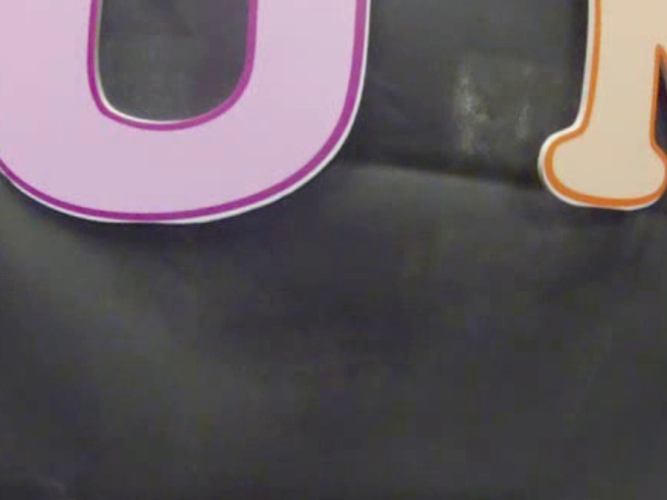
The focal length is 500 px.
What's the depth to the surface at x=286, y=177? (Unit: millimetres)
Answer:
291 mm
Give me the range from the camera to the black cloth wall at x=319, y=389. (Unit: millimetres)
Answer:
344 mm
Tell me the distance between the camera and the surface at x=635, y=250. (Unit: millimetres)
Answer:
315 mm
Who is nearer to the camera, the surface at x=492, y=354 or the surface at x=290, y=169?
Answer:
the surface at x=290, y=169
What's the camera depth reading for the surface at x=6, y=369? (Unit: millimetres)
Answer:
345 mm
Which one is deeper in the image, the surface at x=87, y=480 or the surface at x=415, y=171?
Answer:
the surface at x=87, y=480
Judging from the image, how far is the surface at x=6, y=369 from the black cloth wall at x=319, y=389? (Unit: millimetres)
Answer:
267 mm
